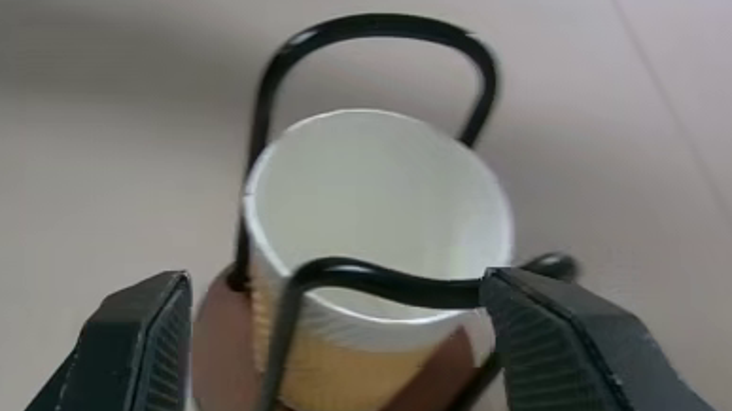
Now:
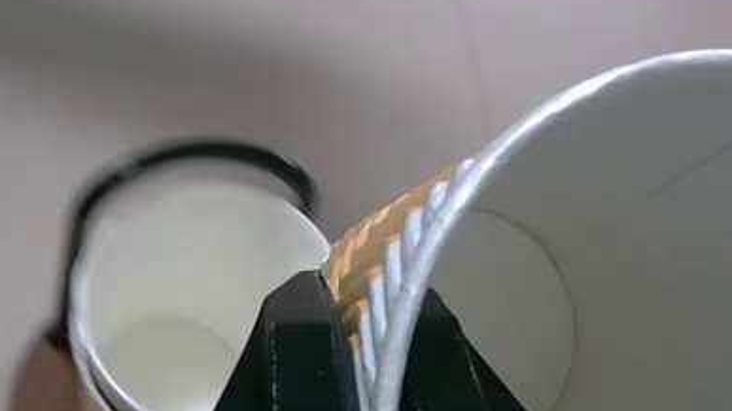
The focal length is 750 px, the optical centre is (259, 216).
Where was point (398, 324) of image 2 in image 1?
moved
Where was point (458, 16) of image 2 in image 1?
[607, 2]
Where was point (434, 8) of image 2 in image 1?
out of view
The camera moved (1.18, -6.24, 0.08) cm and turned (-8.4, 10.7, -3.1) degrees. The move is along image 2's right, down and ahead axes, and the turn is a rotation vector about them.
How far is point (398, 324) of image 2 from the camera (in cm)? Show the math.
Match in image 1: it moved, so can't triangulate
Depth by eye: about 6.7 cm
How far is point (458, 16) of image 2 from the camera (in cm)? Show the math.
Match in image 1: (607, 2)
Lens distortion: small
Corrected for the turn = (607, 2) rotated by (8.4, -10.7, 3.1) degrees = (475, -88)
Shift in y = -88 - 16 = -104 px
Pixels from centre = -88 - 216 = -304 px
Depth = (focal length * move down - pixels from centre * move ahead) / shift = (750 * (-6.24) - (-304) * 0.08) / (-104) = (-4680 - (-24.32)) / (-104) = -4655.68 / (-104) = 44.8 cm
